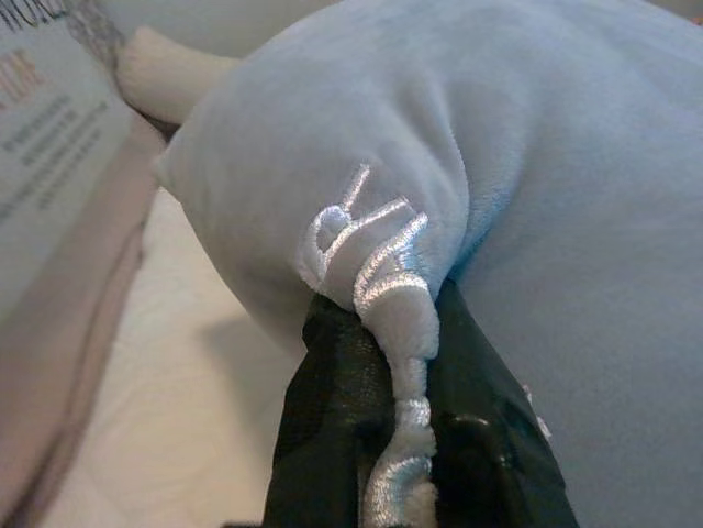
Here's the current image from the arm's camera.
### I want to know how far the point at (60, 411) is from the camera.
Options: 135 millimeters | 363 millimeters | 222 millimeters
363 millimeters

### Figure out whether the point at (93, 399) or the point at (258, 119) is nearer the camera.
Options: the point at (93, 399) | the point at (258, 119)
the point at (258, 119)

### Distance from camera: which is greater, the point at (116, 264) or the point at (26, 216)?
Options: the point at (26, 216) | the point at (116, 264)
the point at (116, 264)

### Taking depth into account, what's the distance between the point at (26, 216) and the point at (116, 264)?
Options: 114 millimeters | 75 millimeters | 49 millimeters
114 millimeters

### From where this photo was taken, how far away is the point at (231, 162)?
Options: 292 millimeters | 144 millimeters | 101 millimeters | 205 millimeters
144 millimeters

